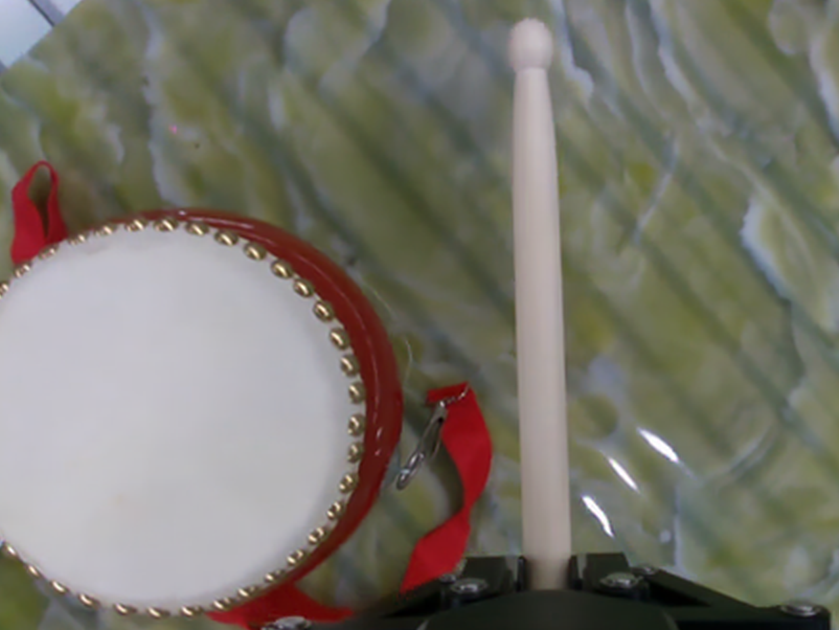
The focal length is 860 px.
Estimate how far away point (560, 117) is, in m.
0.47
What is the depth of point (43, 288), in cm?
34.8
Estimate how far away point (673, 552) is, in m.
0.49
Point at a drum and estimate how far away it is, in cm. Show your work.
Location: (175, 412)
Endpoints: (102, 227), (250, 599)
Span in pixels = √((250 − 102)² + (599 − 227)²) = 400 px
Physical span ≈ 16.4 cm
Depth = focal length × physical span ÷ span in pixels = 860 × 16.4 ÷ 400 = 35.3 cm
